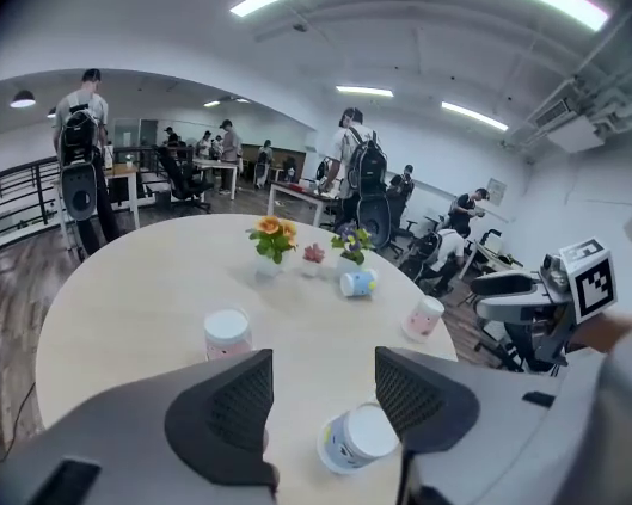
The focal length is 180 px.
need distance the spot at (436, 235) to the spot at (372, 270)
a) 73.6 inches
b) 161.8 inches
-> a
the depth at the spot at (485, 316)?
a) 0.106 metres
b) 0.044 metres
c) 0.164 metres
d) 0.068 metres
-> c
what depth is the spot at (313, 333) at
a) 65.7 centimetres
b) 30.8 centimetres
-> b
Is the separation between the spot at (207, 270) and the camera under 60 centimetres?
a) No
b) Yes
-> b
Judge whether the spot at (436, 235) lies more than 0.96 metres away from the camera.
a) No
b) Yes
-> b
